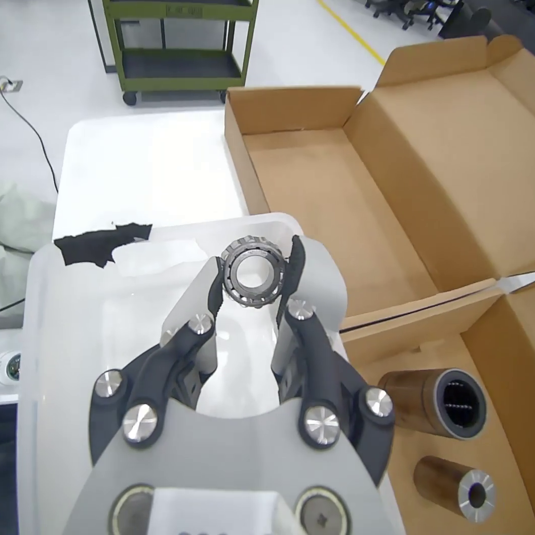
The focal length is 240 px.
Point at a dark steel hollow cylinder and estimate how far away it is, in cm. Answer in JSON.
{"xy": [435, 402], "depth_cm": 16.3}
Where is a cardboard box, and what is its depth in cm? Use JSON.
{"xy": [437, 186], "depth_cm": 27.2}
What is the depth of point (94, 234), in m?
0.169
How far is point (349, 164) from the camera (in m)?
0.358
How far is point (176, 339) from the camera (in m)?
0.081
